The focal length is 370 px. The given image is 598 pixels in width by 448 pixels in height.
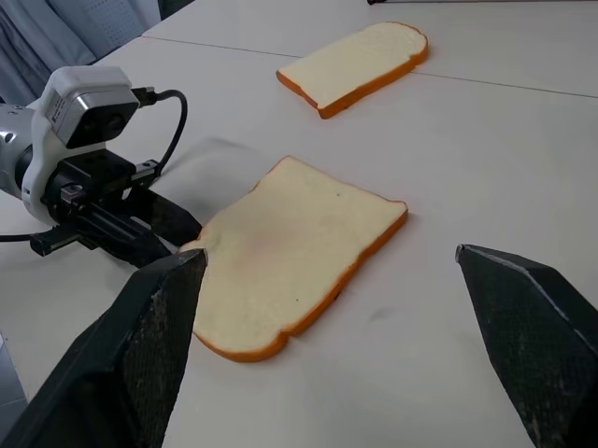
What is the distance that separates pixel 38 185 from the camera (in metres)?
0.243

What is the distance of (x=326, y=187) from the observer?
0.862ft

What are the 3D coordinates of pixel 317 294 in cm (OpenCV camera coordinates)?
(1.3, 3.9, 20.8)

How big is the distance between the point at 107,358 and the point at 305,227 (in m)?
0.196

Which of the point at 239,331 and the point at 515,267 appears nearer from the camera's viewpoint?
the point at 515,267

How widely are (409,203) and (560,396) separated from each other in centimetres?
18.3

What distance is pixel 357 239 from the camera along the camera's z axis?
8.88 inches

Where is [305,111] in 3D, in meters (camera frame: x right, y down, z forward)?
(0.010, -0.109, 0.354)

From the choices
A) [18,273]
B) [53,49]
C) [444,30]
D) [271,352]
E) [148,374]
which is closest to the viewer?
[148,374]

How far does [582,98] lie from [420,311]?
0.208m

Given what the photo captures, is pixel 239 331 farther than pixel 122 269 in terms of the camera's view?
No

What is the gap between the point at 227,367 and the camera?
0.199 metres

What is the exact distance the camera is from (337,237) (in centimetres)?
23.3

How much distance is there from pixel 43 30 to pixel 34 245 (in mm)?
1318

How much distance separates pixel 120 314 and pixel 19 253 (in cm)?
34.0

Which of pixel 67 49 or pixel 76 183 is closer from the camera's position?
pixel 76 183

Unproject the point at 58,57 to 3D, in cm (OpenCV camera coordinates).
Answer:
(-79.7, -56.7, 123.2)

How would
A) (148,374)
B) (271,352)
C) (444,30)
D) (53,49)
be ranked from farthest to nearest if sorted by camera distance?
(53,49), (444,30), (271,352), (148,374)

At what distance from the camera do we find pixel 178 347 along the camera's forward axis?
0.261 feet

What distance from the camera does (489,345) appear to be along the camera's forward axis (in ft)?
0.282

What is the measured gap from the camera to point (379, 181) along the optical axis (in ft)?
0.852

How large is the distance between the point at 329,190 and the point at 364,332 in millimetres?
106

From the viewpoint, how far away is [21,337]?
0.849ft
